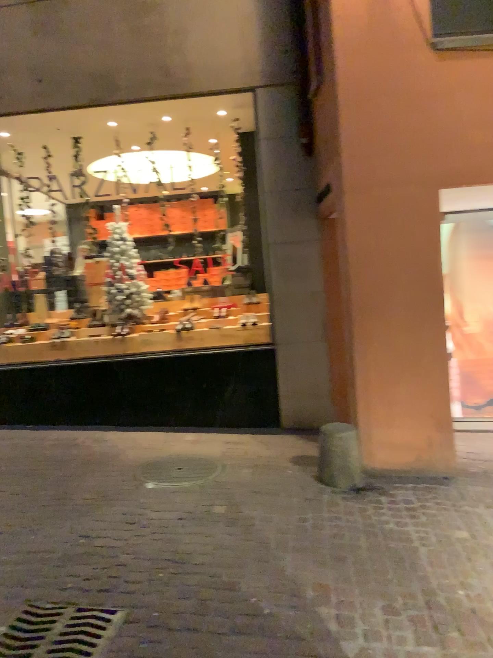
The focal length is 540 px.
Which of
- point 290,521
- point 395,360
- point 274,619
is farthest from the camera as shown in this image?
point 395,360

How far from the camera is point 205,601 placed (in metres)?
2.52

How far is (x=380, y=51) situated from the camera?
407 centimetres

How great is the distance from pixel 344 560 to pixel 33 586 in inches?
62.2

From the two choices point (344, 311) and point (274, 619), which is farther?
point (344, 311)

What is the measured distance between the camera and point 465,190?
4098mm

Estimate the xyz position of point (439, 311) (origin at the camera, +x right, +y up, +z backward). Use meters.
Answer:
(1.48, 0.08, -4.15)

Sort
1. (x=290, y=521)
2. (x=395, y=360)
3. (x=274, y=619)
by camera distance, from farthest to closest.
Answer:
(x=395, y=360) > (x=290, y=521) > (x=274, y=619)

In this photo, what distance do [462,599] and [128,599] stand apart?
1.57 meters

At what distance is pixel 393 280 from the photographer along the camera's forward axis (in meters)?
4.15

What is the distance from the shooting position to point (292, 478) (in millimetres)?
4121

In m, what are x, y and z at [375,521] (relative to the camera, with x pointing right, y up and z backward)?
(0.80, -1.24, -3.37)

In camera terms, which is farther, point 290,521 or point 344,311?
point 344,311

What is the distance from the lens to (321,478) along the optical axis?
13.5ft

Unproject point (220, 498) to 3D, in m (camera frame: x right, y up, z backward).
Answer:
(-0.17, -1.21, -3.72)

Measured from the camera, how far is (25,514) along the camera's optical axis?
344 cm

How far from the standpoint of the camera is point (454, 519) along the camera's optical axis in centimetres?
340

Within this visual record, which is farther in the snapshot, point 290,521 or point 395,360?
point 395,360

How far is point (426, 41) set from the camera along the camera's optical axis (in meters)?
4.05

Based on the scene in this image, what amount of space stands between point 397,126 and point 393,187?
46 centimetres

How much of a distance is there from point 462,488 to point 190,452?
2.20 m

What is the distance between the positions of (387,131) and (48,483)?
3.61 meters

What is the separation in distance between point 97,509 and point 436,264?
9.79 ft
